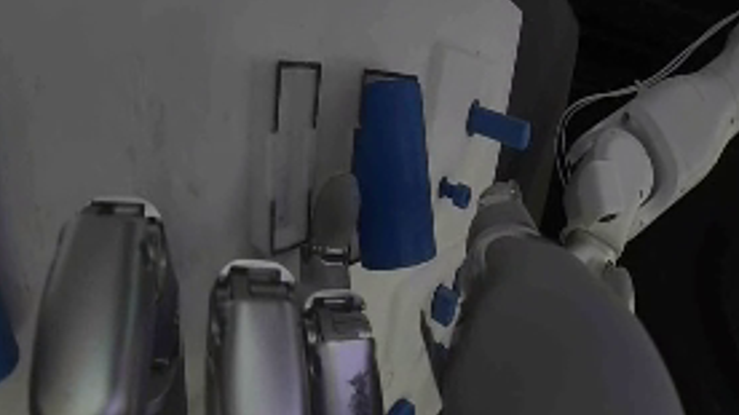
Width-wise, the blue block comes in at 3 cm.
